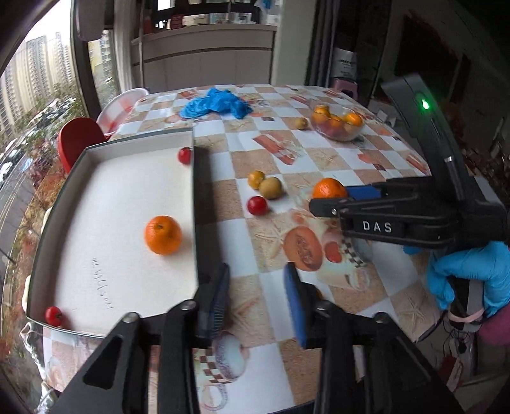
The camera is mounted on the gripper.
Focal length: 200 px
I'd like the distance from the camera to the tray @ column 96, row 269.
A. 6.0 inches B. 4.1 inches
A
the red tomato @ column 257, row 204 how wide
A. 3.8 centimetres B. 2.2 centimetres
B
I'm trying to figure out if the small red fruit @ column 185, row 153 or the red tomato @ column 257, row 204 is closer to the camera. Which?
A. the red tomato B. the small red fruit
A
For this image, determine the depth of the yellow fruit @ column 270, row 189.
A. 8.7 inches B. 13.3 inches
A
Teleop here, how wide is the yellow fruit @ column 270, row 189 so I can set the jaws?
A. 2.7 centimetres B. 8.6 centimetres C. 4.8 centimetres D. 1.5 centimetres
A
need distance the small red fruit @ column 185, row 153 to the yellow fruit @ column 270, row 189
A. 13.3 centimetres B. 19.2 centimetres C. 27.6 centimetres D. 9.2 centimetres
A
